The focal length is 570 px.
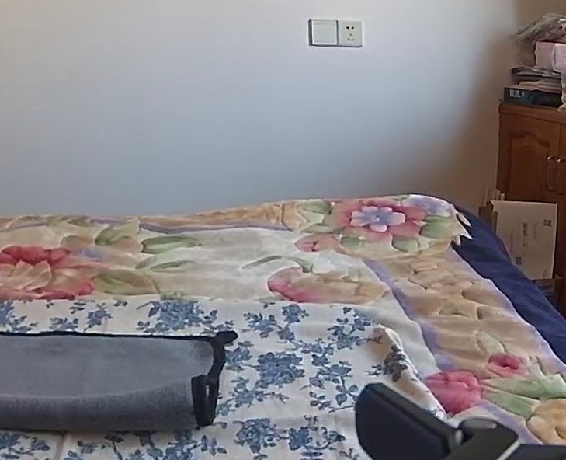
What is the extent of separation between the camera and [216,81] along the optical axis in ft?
5.737

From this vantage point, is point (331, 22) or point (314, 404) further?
point (331, 22)

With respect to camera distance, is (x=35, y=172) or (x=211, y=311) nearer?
(x=211, y=311)

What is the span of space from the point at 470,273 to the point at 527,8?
1381mm

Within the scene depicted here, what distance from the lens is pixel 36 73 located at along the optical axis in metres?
1.667

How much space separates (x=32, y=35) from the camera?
1.633 metres

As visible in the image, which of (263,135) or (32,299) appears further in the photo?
(263,135)

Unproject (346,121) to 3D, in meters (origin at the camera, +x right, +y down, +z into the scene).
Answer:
(0.211, -0.345, 1.828)

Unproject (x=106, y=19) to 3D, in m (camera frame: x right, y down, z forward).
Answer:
(-0.527, -0.664, 1.655)

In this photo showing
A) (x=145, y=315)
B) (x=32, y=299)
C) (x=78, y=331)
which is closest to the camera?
(x=78, y=331)

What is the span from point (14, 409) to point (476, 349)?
478mm

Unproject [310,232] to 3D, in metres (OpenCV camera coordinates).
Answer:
(0.050, 0.005, 1.022)

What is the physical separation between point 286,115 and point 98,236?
963 mm

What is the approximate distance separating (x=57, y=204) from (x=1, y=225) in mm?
789

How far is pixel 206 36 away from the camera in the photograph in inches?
67.29

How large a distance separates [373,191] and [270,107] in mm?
434

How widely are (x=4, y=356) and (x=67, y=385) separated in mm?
94

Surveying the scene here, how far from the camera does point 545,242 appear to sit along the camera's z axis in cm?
156.0

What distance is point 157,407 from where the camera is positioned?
0.402m

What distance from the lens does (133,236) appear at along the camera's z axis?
99.1 cm

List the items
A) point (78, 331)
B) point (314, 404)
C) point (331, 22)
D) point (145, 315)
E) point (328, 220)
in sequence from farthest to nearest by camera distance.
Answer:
1. point (331, 22)
2. point (328, 220)
3. point (145, 315)
4. point (78, 331)
5. point (314, 404)

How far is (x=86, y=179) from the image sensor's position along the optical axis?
1776 mm

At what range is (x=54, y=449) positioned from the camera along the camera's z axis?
1.243 feet
